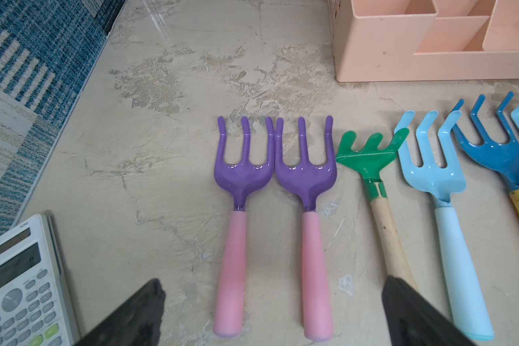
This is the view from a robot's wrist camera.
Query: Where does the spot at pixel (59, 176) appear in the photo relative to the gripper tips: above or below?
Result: above
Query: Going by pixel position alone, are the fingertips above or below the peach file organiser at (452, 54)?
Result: below
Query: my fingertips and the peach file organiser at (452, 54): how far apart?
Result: 12.5 inches
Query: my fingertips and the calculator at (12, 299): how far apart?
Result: 11.6 inches
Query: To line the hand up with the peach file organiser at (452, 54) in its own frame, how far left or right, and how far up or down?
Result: right 8.2 inches, up 3.0 inches
